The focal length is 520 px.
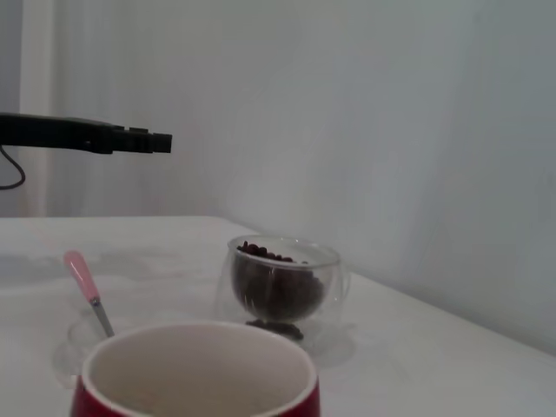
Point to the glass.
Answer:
[280, 281]

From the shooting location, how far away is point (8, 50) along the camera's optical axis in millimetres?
1212

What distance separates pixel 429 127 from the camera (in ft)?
1.777

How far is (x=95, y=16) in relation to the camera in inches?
43.41

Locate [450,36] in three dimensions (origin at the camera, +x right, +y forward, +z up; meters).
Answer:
(0.161, 0.514, 0.168)

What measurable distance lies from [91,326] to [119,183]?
709 mm

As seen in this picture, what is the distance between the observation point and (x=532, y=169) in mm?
471

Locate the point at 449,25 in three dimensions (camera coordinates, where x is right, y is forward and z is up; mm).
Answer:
(160, 514, 178)

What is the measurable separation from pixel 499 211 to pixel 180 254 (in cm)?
35.0

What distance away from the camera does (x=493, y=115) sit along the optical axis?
49.3 cm

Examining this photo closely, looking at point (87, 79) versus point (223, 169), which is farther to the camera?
point (87, 79)

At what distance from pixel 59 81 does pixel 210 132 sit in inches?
24.79

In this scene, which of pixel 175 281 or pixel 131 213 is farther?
pixel 131 213

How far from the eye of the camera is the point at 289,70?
26.96 inches

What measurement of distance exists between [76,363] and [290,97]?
44.0 cm

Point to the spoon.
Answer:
(88,287)

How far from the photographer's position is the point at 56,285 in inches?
19.54

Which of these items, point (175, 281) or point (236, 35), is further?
point (236, 35)

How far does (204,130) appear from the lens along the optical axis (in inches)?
33.22
